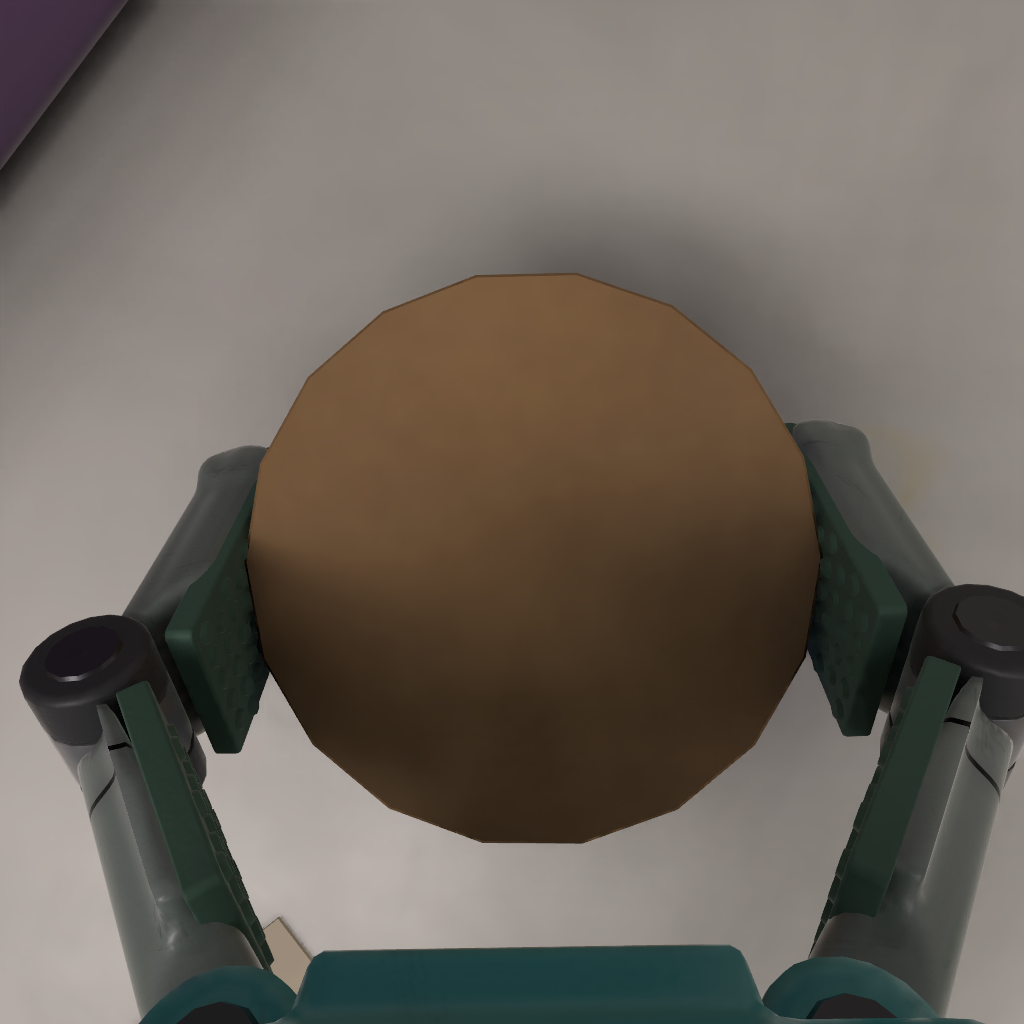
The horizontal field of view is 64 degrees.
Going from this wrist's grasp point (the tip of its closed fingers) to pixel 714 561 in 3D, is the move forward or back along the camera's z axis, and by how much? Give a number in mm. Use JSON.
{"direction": "back", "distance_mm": 21}

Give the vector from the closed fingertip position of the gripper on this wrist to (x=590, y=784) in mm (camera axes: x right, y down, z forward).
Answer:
(8, 38, -20)

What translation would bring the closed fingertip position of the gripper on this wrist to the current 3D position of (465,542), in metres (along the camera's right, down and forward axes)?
(-0.010, 0.004, -0.020)

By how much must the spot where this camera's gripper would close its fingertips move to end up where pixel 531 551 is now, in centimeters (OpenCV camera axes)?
(0.0, 0.5, -2.0)

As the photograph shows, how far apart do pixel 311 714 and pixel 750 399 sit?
0.08 metres

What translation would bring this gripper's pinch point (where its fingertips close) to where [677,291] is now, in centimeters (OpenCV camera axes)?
(3.2, -4.7, 3.6)

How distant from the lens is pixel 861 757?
0.564 feet

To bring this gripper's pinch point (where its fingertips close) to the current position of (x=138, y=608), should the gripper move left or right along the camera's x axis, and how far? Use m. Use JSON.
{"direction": "left", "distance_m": 0.051}

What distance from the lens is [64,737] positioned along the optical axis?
9.6 cm

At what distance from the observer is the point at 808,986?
0.06 m

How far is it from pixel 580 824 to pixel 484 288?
7.7 centimetres

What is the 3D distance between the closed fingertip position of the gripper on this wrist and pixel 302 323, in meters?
0.07

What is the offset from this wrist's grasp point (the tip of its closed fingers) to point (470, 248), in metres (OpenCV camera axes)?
(-0.012, -0.056, 0.038)

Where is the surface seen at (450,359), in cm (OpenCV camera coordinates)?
(-0.9, -2.2, 11.6)

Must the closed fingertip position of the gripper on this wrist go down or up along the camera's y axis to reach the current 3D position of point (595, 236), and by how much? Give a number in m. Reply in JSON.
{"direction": "up", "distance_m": 0.059}

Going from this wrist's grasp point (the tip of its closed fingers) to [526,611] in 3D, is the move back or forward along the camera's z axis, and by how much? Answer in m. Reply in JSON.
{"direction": "back", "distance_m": 0.020}

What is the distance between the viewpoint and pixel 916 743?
0.08m

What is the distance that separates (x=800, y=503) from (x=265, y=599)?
0.252 feet

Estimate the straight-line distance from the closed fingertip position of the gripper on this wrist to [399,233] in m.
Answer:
0.08

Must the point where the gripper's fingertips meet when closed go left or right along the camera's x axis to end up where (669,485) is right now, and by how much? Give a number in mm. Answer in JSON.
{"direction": "right", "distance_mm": 19}
